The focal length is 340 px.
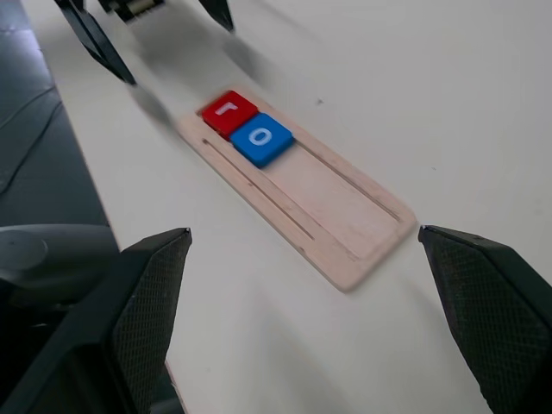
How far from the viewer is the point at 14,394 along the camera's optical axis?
50 mm

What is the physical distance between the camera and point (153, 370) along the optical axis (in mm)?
71

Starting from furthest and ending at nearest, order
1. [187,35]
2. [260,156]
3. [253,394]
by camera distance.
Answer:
[187,35] > [260,156] > [253,394]

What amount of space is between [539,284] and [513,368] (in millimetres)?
17

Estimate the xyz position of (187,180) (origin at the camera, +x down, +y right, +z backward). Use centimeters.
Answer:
(-1.8, -5.7, -23.0)

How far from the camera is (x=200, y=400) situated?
0.537 ft

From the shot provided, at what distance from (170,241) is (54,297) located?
377 millimetres

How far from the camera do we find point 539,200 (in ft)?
0.611

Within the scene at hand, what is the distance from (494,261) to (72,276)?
43.4 cm

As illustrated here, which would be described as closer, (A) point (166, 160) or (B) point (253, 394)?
(B) point (253, 394)

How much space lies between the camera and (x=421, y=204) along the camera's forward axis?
0.640 feet

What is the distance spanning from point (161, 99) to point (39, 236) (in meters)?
0.244

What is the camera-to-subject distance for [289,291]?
7.27 inches

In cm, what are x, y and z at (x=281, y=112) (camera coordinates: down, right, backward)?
(-6.8, 0.7, -24.4)

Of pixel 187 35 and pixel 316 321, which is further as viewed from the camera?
pixel 187 35

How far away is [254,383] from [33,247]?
333mm

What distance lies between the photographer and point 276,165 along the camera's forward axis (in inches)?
8.74

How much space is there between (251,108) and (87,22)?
12.5 centimetres

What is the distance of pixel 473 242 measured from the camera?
8.0 centimetres

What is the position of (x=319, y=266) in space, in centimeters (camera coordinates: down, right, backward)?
(3.3, 2.6, -18.8)

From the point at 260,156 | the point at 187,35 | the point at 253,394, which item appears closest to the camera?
the point at 253,394

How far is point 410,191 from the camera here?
0.657ft
